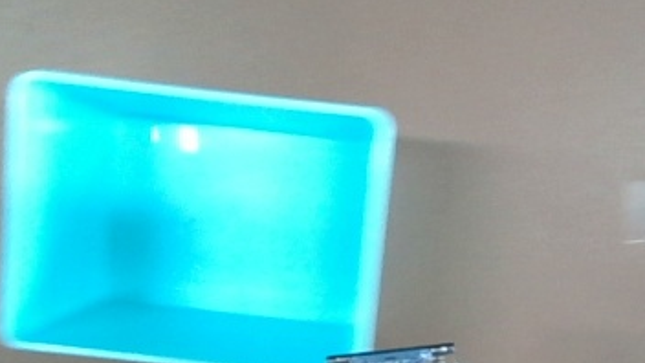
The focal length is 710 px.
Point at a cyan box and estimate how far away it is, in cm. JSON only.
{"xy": [187, 226], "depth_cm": 34.4}
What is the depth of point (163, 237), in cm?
34.4
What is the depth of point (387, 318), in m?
0.349
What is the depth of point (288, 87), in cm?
33.6
